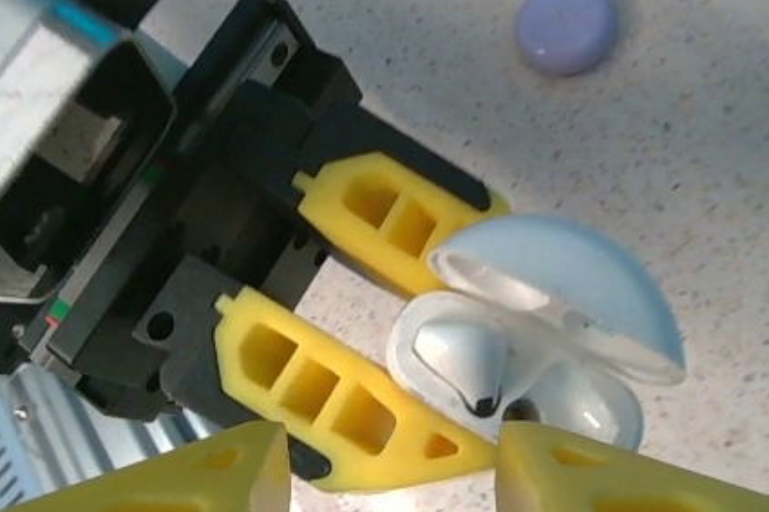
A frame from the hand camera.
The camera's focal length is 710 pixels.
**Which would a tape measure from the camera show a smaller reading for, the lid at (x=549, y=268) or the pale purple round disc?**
the lid

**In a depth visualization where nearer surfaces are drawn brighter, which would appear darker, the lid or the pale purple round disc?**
the pale purple round disc

